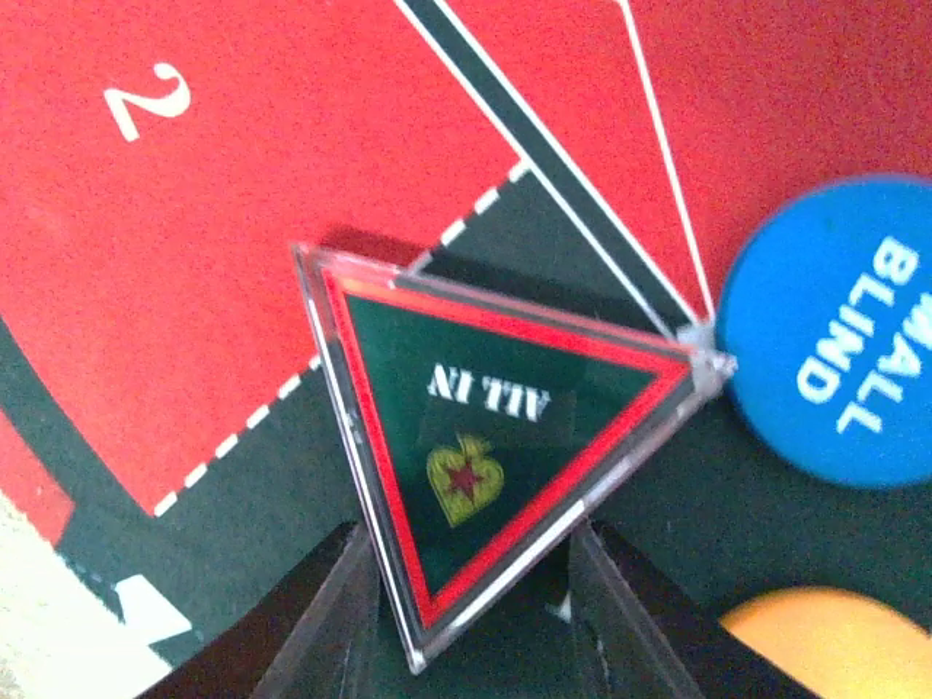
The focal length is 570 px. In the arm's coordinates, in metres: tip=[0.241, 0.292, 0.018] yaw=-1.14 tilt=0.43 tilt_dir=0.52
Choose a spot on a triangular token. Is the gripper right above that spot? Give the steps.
Triangular token: at (492, 414)
Spot straight below the gripper: (472, 554)
Error right in the image ≈ 0.003 m
Error up in the image ≈ 0.024 m
Image right, in the arm's axes = (cos(yaw), sin(yaw)) = (cos(-1.14), sin(-1.14)) = (0.418, -0.909)
Image up, in the arm's axes = (-sin(yaw), cos(yaw)) = (0.909, 0.418)
Move = error right · image right + error up · image up = 0.003 · (0.418, -0.909) + 0.024 · (0.909, 0.418) = (0.023, 0.007) m
Goal = tip + move = (0.241, 0.292) + (0.023, 0.007) = (0.264, 0.299) m
Distance to move = √(0.023² + 0.007²) = 0.024 m
Lined up (within 0.02 m)? 0.024 ≥ 0.02, so no
